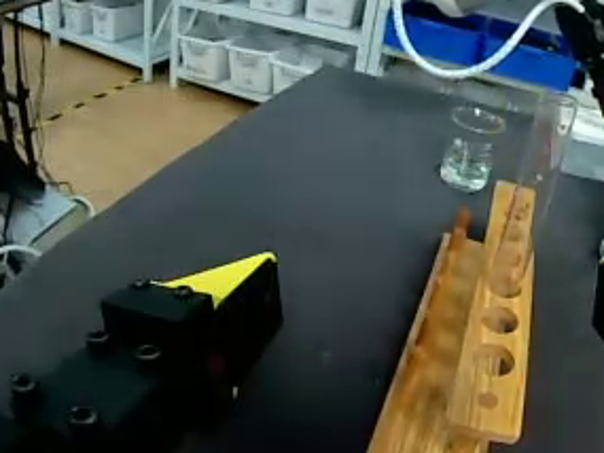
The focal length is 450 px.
1. What depth does the camera see the rack @ x=475, y=333 at?
Approximately 222mm.
2. What depth does the camera see the spot at x=475, y=399 at?
Approximately 189mm.
3. What depth does the camera see the spot at x=511, y=422 at?
Approximately 175mm.
